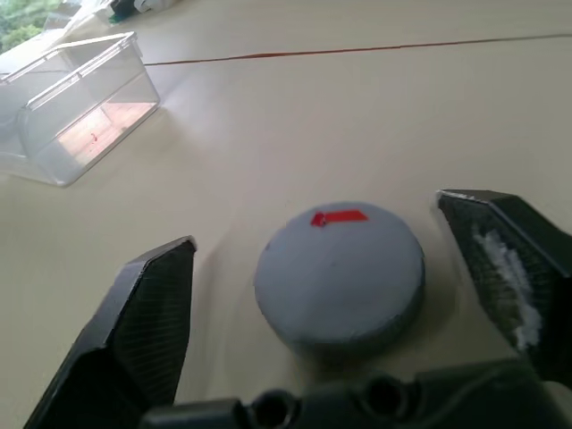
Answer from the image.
Between pixel (x=96, y=197) and pixel (x=284, y=357), which is nearer the lens?
Answer: pixel (x=284, y=357)
How far back from the lens is pixel (x=206, y=81), in centimetres? Number only.
Answer: 25.5
How far does the camera sit from pixel (x=323, y=374), in centimetres? Number only.
Answer: 7.7
